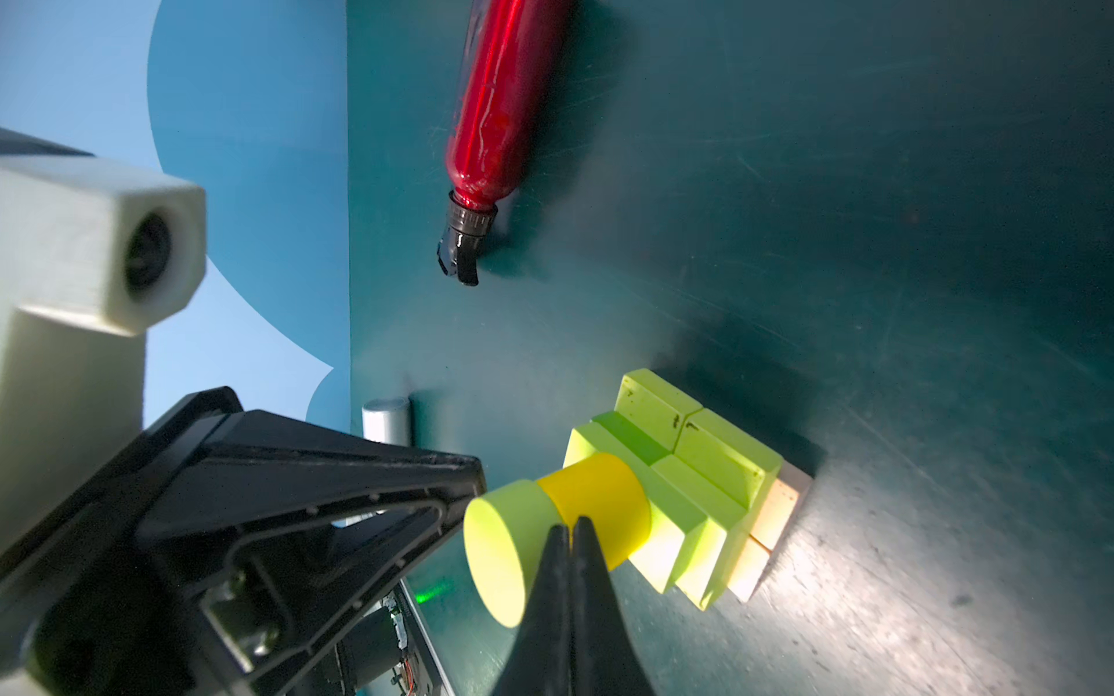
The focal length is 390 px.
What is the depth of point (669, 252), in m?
0.17
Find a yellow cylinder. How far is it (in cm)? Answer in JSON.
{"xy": [593, 489], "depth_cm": 11.3}
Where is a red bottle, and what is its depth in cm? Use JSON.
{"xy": [516, 30], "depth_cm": 18.6}
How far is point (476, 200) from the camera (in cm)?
23.4
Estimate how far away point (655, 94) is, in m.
0.17
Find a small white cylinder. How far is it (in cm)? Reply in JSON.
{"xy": [384, 412], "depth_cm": 40.2}
